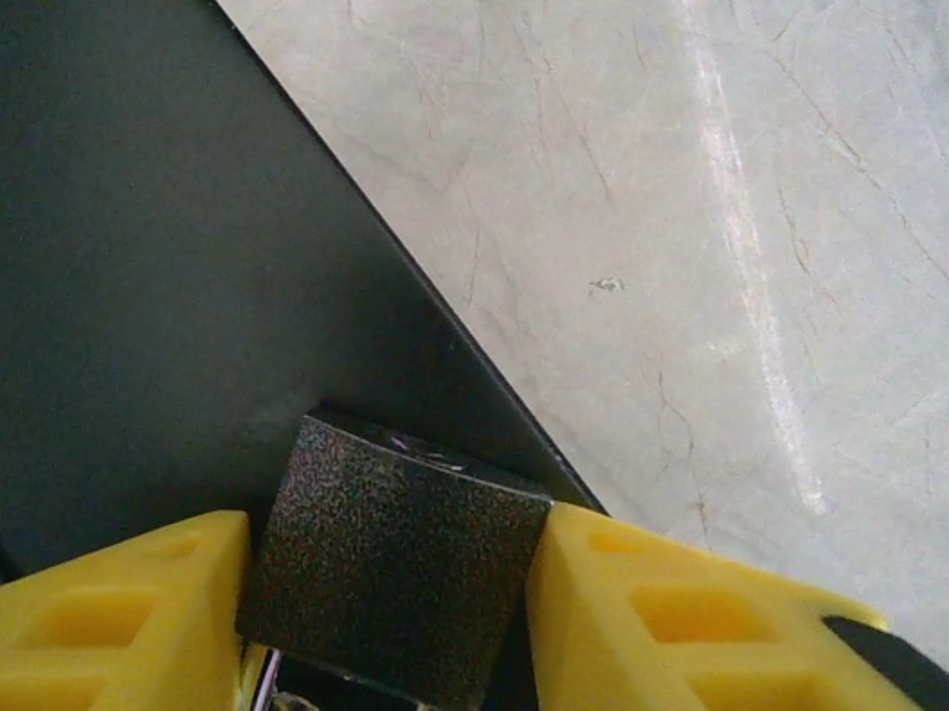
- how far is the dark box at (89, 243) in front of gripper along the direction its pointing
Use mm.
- 22mm
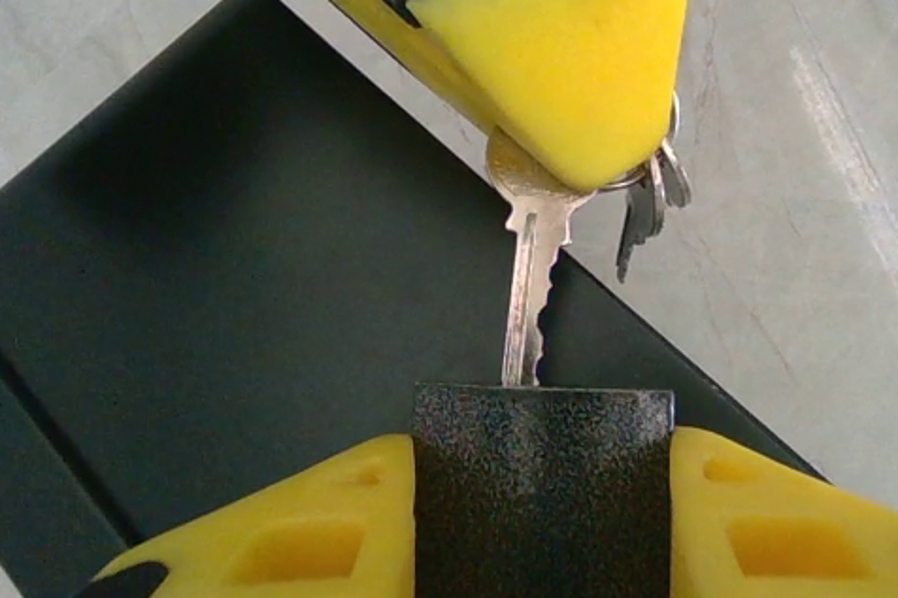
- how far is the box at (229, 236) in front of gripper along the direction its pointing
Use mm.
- 34mm
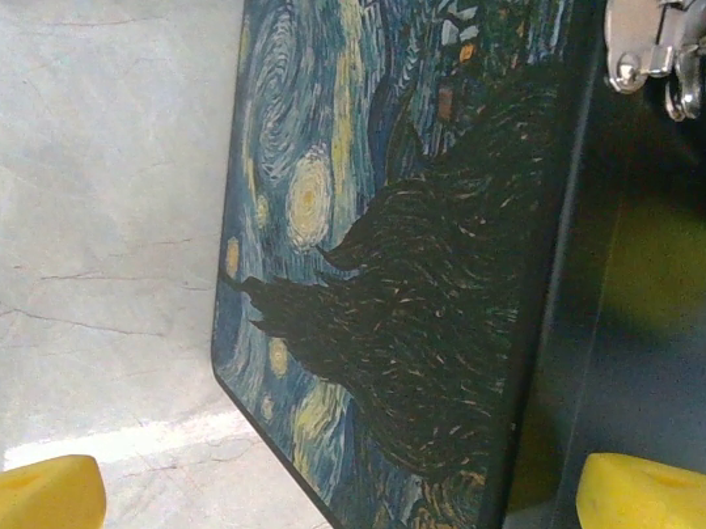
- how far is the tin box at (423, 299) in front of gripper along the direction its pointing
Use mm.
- 26mm
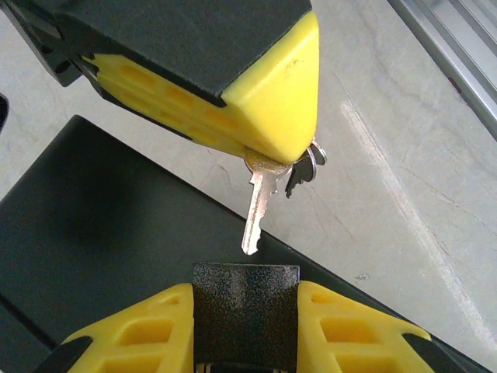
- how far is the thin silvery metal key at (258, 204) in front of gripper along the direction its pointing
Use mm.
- 12mm
